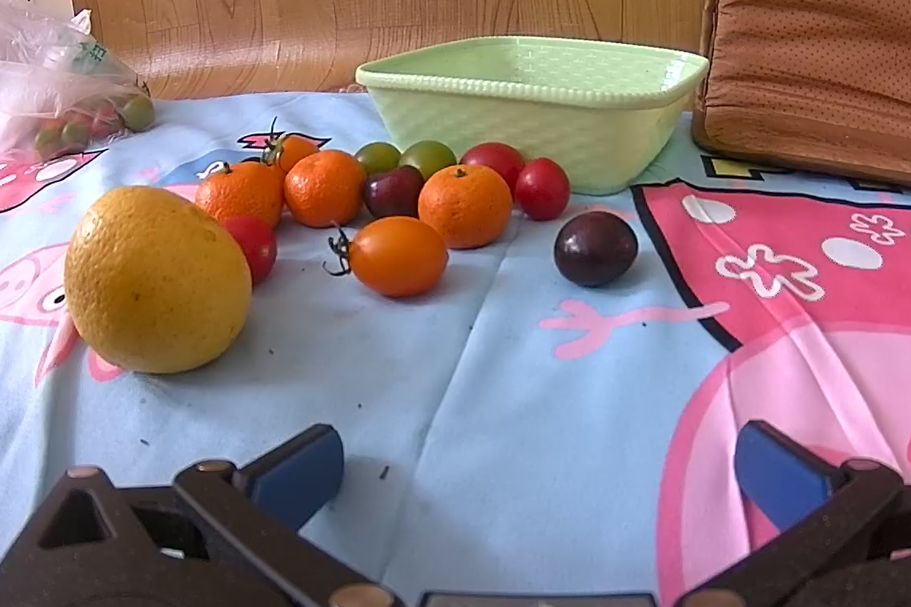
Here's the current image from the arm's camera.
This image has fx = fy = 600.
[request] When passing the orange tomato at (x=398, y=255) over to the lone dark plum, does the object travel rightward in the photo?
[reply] yes
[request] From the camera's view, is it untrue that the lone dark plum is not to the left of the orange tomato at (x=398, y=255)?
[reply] no
